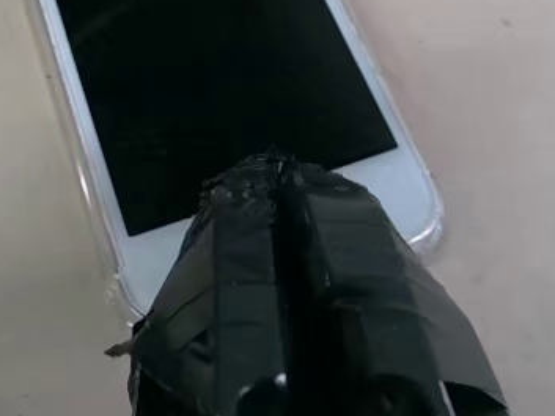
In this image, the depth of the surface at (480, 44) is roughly 0.117 m.
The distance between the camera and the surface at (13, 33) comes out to 0.104 m.
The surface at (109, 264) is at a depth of 0.098 m.
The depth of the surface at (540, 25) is 0.120 m.
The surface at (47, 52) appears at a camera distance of 0.105 m.
